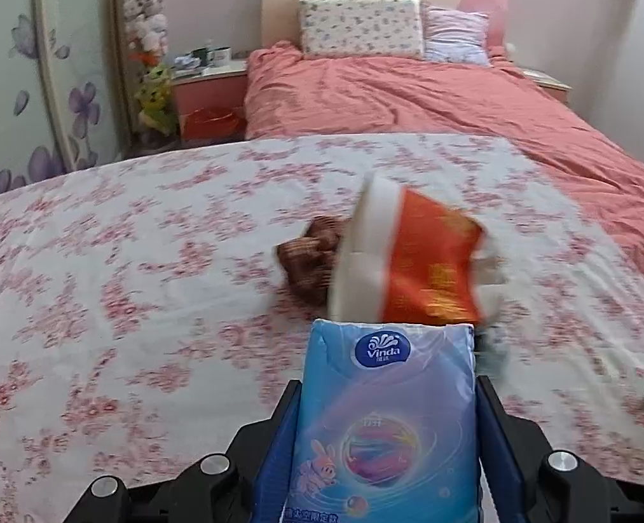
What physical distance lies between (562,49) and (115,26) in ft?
9.83

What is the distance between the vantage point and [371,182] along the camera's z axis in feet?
0.64

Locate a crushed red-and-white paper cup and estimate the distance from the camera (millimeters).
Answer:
(412, 265), 183 millimeters

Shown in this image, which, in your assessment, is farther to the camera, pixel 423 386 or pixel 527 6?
pixel 527 6

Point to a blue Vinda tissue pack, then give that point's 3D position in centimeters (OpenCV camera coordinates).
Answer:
[386,443], at (1.6, 4.7, 9.4)

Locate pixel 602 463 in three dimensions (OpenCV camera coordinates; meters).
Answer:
(0.145, 0.107, 0.147)

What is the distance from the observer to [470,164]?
396mm

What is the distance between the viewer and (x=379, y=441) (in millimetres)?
94

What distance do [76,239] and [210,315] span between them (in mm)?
177

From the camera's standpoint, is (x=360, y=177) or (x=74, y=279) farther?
(x=360, y=177)

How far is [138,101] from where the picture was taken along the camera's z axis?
201.5cm

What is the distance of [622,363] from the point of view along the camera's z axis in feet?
0.64

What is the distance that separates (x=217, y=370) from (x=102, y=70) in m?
2.24

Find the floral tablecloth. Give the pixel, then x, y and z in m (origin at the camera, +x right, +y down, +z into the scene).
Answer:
[75, 322], at (-0.174, 0.037, 0.231)

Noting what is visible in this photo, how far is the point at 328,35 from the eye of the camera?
5.968 feet

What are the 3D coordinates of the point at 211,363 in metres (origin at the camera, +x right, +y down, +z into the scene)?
(-0.064, 0.055, 0.210)

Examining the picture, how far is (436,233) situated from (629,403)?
0.16 meters

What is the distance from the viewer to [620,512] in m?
0.05

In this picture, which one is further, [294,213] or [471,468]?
[294,213]

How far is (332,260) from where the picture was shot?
9.09 inches
